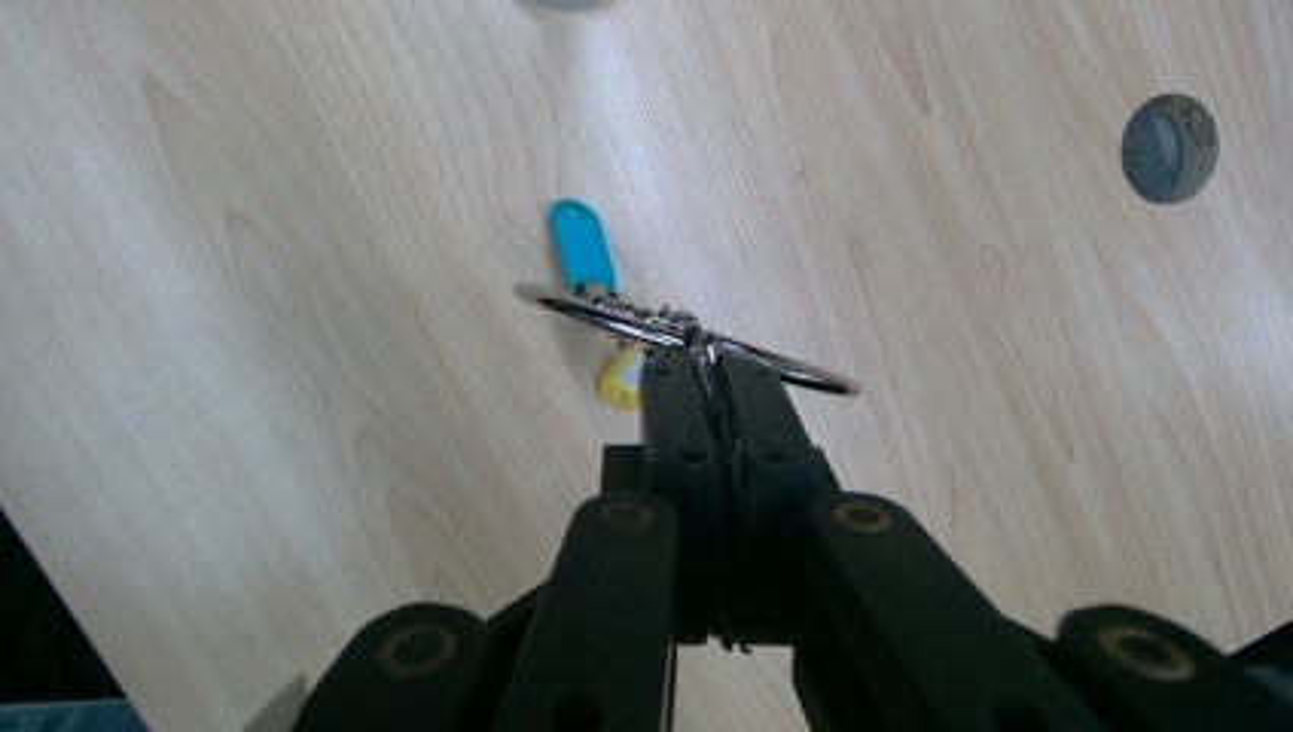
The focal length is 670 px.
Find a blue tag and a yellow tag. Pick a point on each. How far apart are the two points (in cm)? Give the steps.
Blue tag: at (577, 227), depth ≈ 26.6 cm
Yellow tag: at (617, 385), depth ≈ 27.3 cm
Difference across the image ≈ 6.6 cm
Depth difference = 27.3 - 26.6 = 0.7 cm
Straight-line distance = sqrt(difference across the image^2 + depth difference^2) = sqrt(6.6^2 + 0.7^2) = 6.6 cm
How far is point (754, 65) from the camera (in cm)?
27.4
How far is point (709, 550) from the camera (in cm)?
8.0
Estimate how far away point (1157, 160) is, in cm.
30.6
